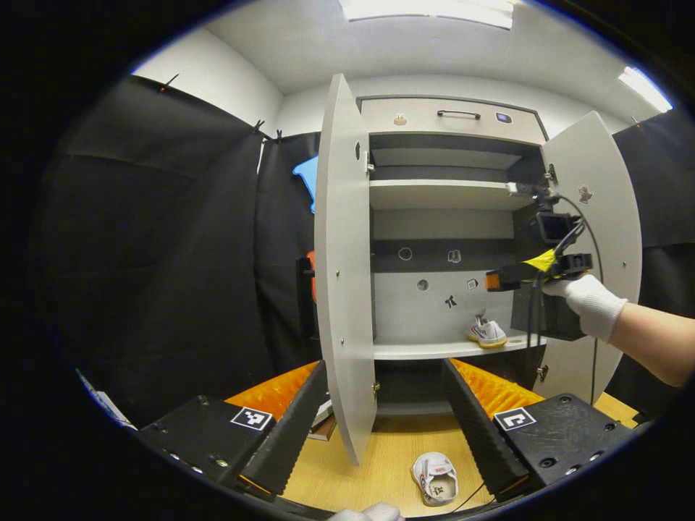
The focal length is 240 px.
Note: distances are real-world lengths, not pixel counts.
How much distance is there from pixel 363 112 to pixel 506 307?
2.816 ft

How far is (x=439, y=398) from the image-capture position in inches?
18.84

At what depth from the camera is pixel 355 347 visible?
32.9 centimetres

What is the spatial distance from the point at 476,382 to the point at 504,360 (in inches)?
29.03

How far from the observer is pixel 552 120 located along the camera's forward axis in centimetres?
85.6

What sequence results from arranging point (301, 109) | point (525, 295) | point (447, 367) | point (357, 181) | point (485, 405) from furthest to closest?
1. point (301, 109)
2. point (525, 295)
3. point (357, 181)
4. point (447, 367)
5. point (485, 405)

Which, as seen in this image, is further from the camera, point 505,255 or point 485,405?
point 505,255

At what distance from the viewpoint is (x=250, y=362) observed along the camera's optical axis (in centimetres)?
88.6

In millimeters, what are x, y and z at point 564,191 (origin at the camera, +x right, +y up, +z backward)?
(501, 196, -343)

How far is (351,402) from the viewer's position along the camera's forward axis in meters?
0.273

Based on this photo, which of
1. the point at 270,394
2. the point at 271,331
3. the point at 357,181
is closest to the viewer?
the point at 270,394

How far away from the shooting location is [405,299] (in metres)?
0.742

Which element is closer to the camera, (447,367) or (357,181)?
(447,367)

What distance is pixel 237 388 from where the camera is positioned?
79.1cm

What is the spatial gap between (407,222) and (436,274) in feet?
0.724

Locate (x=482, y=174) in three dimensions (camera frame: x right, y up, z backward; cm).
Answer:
(46.2, 35.7, -66.4)

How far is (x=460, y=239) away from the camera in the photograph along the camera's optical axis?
2.305ft

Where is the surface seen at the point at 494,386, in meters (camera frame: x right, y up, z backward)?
(0.074, -0.078, -0.087)

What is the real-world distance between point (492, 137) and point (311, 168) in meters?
0.847

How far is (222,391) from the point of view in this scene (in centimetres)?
72.9

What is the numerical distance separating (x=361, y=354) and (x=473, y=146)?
0.656 metres

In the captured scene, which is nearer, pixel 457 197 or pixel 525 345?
pixel 525 345

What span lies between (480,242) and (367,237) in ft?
1.521
